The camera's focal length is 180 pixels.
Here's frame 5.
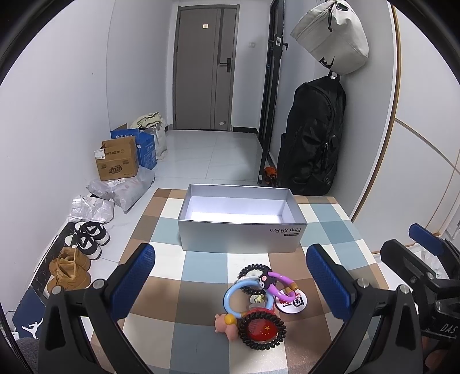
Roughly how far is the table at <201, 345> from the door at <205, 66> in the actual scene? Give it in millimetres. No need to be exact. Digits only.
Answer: 2629
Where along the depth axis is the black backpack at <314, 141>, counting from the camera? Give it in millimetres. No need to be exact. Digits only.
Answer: 480
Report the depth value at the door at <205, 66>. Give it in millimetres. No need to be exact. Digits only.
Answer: 1916
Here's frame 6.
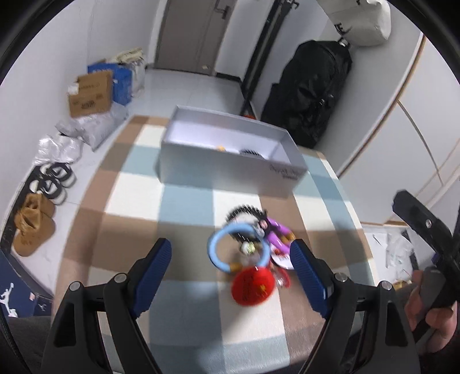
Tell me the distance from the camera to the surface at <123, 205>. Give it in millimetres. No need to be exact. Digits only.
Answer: 175
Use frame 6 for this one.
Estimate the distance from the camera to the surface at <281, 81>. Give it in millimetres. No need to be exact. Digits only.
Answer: 519
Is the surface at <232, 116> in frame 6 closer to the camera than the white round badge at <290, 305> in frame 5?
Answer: No
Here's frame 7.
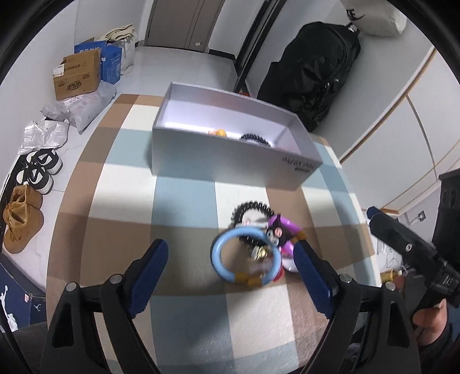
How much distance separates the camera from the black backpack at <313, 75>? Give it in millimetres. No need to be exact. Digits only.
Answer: 354
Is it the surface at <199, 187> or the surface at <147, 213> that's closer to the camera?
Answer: surface at <147, 213>
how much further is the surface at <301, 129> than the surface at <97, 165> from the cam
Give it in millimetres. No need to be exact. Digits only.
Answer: 69
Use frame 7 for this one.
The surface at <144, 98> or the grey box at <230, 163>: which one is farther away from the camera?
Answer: surface at <144, 98>
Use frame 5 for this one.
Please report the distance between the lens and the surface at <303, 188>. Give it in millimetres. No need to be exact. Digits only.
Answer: 570
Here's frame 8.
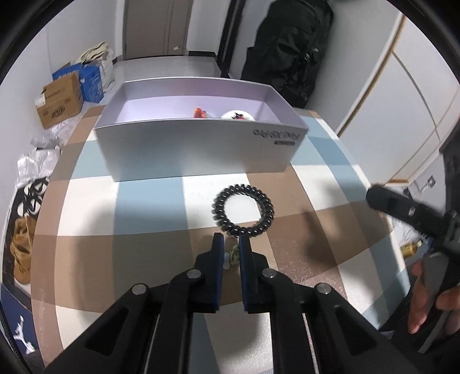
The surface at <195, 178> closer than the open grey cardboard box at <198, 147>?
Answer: No
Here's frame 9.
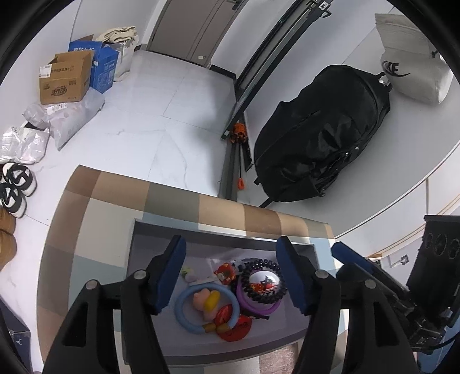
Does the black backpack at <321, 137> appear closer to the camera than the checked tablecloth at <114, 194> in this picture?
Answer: No
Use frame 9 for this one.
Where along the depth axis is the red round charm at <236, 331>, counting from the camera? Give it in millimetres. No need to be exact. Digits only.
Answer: 140
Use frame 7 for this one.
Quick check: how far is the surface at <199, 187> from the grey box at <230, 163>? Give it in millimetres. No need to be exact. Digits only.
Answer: 41
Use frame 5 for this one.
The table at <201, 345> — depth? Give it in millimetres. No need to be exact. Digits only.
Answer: 143
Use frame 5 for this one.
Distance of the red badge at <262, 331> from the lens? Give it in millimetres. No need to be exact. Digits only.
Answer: 148
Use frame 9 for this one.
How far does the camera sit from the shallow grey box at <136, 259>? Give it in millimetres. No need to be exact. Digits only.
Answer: 141
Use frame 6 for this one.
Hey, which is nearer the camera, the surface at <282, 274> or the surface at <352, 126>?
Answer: surface at <282, 274>
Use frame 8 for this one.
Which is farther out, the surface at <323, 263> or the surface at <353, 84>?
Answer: surface at <353, 84>
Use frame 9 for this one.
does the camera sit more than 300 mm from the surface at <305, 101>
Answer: Yes
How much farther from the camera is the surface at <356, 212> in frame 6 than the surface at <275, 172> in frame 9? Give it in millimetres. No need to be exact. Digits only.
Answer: 204
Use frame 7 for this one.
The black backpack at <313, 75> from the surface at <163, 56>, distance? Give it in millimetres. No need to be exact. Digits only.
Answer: 1814
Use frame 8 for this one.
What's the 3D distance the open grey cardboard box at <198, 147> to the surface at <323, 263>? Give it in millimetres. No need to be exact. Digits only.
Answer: 150
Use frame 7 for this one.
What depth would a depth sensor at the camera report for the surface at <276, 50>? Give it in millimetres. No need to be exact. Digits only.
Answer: 795
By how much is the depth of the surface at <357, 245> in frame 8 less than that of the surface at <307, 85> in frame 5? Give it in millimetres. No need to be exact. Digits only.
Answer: 313
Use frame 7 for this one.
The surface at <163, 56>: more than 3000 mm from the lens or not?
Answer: No
